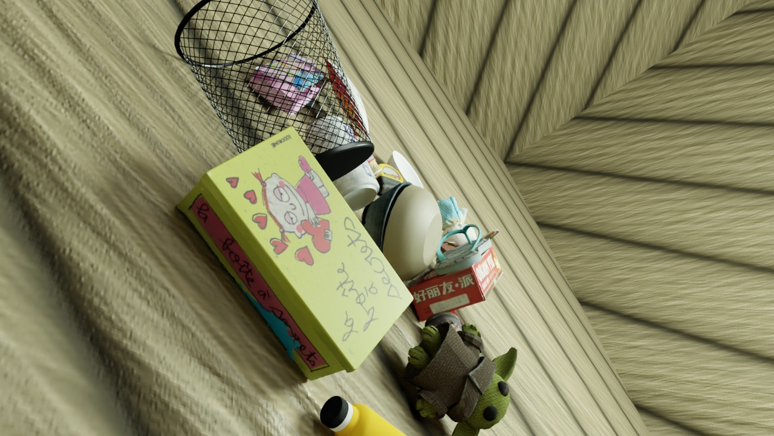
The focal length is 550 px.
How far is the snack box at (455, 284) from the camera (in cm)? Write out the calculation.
Endpoints: (412, 304), (501, 268)
True size ≈ 16.5 cm
Size in the image = √((501 − 412)² + (304 − 268)²) = 96 px
Depth = focal length × true size / size in the image = 550 × 16.5 / 96 = 94.5 cm
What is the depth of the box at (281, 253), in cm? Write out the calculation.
Endpoints: (227, 160), (372, 351)
True size ≈ 23.6 cm
Size in the image = √((372 − 227)² + (351 − 160)²) = 240 px
Depth = focal length × true size / size in the image = 550 × 23.6 / 240 = 54.1 cm
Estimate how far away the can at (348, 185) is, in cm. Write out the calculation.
Endpoints: (319, 118), (373, 200)
True size ≈ 14.9 cm
Size in the image = √((373 − 319)² + (200 − 118)²) = 98 px
Depth = focal length × true size / size in the image = 550 × 14.9 / 98 = 83.6 cm
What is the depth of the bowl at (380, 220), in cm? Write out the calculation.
Endpoints: (408, 182), (379, 248)
True size ≈ 11.3 cm
Size in the image = √((408 − 379)² + (248 − 182)²) = 72 px
Depth = focal length × true size / size in the image = 550 × 11.3 / 72 = 86.3 cm
